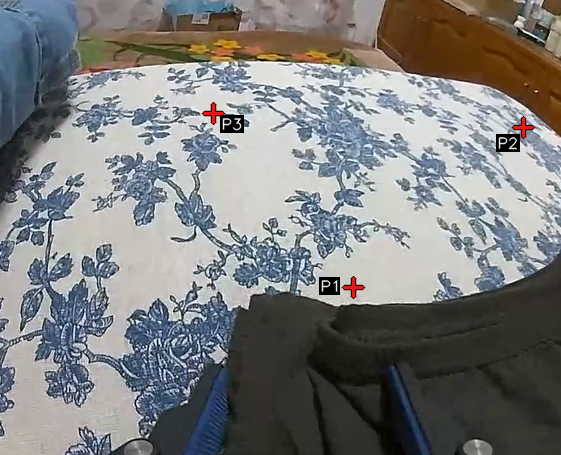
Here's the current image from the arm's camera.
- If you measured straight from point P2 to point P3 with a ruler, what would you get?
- 31.9cm.
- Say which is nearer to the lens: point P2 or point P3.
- Point P3.
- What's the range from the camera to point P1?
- 16.2cm.
